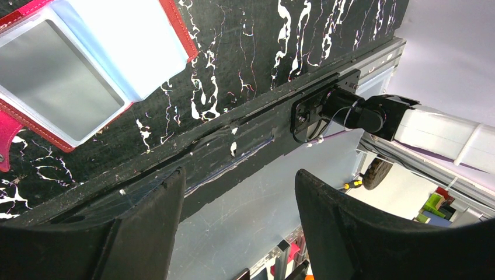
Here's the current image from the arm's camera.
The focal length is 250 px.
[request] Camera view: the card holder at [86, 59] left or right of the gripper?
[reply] left
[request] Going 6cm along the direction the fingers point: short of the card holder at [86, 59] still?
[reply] Yep.
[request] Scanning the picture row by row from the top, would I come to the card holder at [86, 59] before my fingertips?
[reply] Yep.
